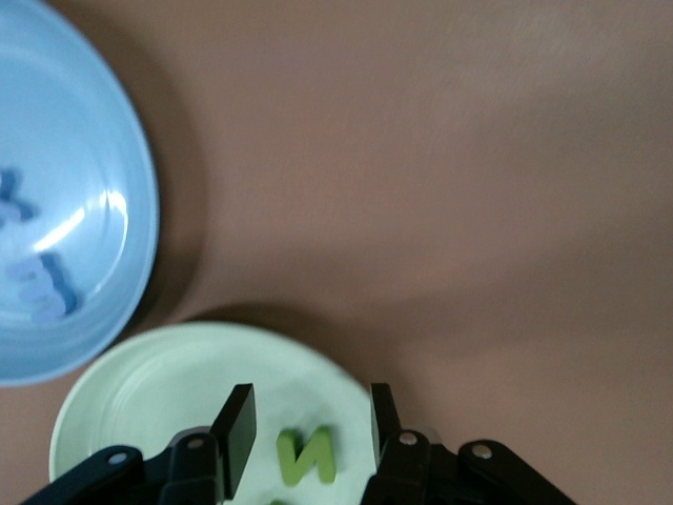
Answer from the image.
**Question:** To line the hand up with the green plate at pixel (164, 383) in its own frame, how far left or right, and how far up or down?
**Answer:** Left: 8.7 cm, down: 2.0 cm

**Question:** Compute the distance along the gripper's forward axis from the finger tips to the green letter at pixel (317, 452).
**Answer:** About 5.0 cm

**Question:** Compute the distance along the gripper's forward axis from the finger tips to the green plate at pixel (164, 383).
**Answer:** About 6.3 cm

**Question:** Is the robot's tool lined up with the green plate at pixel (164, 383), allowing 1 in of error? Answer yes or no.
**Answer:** No

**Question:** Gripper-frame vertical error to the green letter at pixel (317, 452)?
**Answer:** Down: 5.4 cm

